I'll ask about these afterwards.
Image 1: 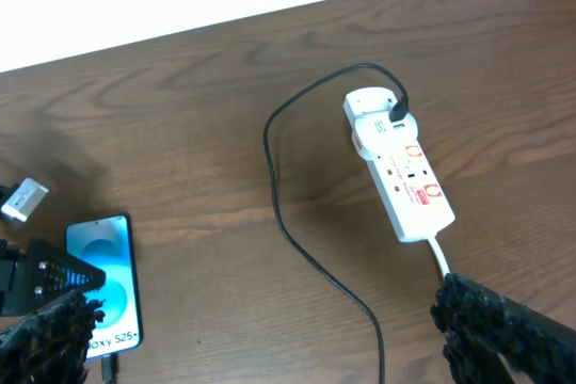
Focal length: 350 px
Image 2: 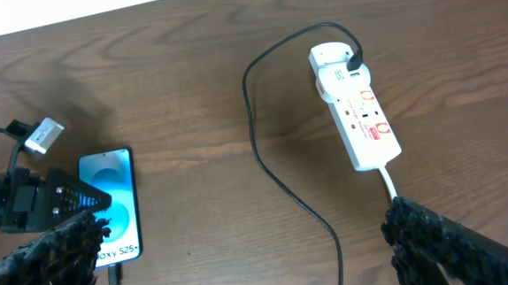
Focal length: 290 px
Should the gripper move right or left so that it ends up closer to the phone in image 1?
left
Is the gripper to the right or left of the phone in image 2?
right
